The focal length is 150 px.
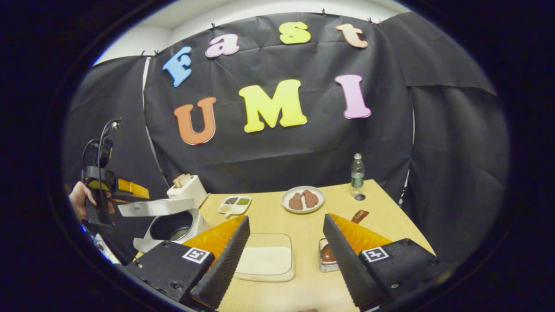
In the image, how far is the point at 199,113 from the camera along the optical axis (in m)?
0.82

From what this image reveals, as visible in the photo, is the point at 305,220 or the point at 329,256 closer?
the point at 329,256

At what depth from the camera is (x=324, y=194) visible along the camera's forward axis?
0.69 metres

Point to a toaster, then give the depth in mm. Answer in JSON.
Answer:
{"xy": [187, 188], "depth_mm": 672}

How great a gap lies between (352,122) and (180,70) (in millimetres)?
1190

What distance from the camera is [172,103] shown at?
773mm

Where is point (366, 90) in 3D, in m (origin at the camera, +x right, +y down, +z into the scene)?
(0.520, -0.447, 0.697)

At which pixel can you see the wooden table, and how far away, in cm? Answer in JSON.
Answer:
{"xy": [274, 212], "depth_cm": 62.4}

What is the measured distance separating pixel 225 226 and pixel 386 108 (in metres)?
1.02

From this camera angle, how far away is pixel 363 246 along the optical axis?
72 millimetres

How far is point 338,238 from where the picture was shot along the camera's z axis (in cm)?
9.1

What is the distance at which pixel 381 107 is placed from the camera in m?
0.71

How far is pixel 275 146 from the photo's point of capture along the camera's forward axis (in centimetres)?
85.0

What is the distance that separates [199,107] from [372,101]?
1.06m

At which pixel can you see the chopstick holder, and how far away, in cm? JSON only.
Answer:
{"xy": [328, 264], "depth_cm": 27.1}

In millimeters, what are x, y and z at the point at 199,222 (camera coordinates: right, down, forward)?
(-260, 244, 400)

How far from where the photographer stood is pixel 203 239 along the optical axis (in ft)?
0.28

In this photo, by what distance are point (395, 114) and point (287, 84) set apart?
2.343ft

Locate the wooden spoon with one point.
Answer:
[358,216]

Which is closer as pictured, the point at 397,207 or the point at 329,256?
the point at 329,256

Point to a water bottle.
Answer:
[357,171]

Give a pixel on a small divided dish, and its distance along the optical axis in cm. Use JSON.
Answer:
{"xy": [235, 204], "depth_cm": 71.5}

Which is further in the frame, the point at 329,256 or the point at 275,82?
the point at 275,82
